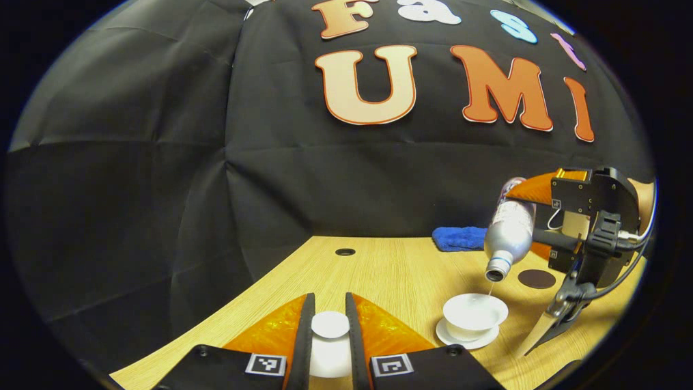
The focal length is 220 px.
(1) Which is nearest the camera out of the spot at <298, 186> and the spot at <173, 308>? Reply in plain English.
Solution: It looks like the spot at <173, 308> is nearer.
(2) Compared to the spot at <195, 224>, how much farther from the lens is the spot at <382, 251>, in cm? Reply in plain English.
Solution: The spot at <382, 251> is farther by 13.0 centimeters.
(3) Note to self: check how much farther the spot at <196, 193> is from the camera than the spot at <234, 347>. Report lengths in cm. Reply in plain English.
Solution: 41.8 centimeters, approximately.
